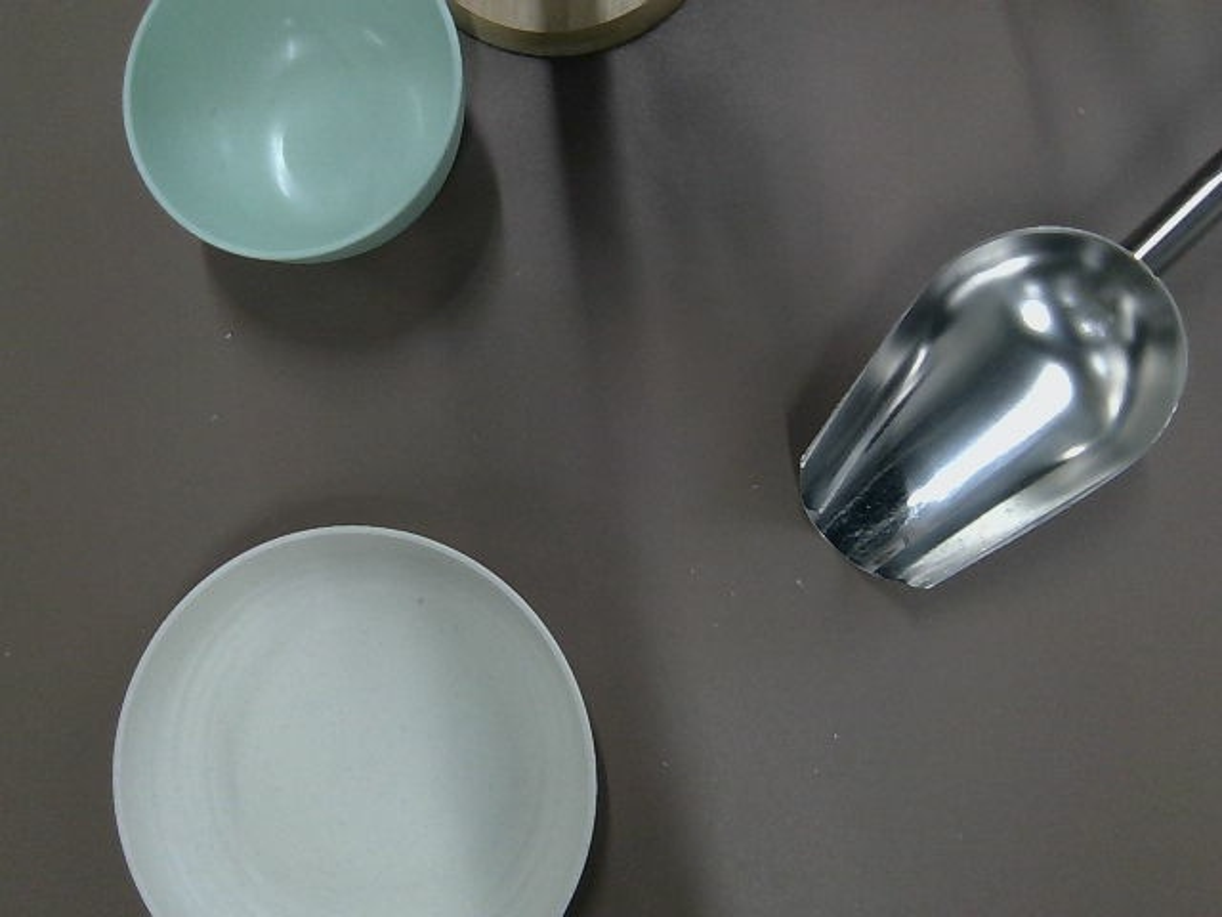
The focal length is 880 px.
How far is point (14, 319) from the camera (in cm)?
40.2
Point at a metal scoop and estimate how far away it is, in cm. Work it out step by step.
Position in the image: (1028, 377)
Edges: (964, 253), (1106, 480)
Size in pixels = √((1106 - 964)² + (480 - 253)²) = 268 px
True size ≈ 9.8 cm
Distance = focal length × true size / size in pixels = 880 × 9.8 / 268 = 32.2 cm
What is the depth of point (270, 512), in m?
0.385
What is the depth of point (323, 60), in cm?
38.2
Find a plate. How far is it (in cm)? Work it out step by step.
Position in the image: (354, 736)
Edges: (119, 722), (587, 722)
Size in pixels = 587 - 119 = 468 px
True size ≈ 19.1 cm
Distance = focal length × true size / size in pixels = 880 × 19.1 / 468 = 35.9 cm
